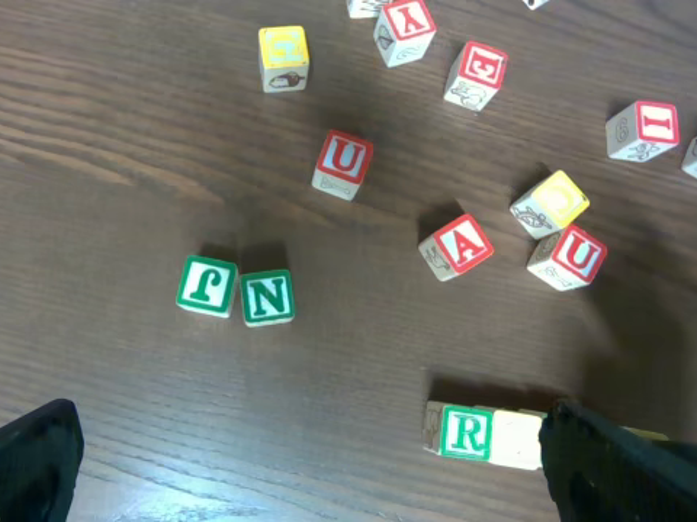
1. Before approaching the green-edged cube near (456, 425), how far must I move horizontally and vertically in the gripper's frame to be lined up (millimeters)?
87 millimeters right; 131 millimeters down.
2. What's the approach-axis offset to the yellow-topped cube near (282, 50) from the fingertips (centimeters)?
~26.5 centimeters.
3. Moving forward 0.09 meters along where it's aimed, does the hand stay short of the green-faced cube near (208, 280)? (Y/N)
Y.
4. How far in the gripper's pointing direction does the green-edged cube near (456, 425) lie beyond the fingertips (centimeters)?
~13.0 centimeters.
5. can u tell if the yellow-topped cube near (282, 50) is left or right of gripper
Left.
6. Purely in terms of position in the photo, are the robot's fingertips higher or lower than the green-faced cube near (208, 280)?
Lower.
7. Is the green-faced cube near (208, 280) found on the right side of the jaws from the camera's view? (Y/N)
N.
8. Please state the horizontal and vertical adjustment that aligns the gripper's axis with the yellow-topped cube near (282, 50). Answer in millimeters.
15 millimeters left; 61 millimeters up.
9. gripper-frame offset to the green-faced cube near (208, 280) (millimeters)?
56 millimeters left; 58 millimeters down; 169 millimeters forward.
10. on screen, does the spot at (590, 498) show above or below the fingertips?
Below.
